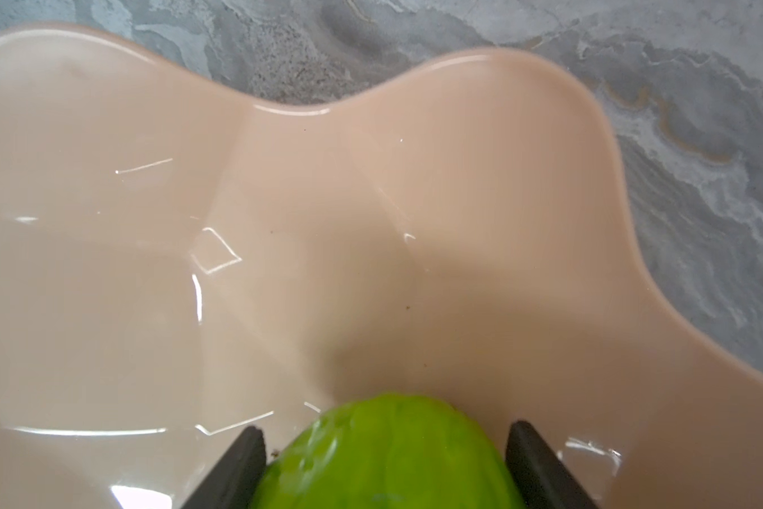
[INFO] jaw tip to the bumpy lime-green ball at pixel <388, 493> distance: 31 millimeters
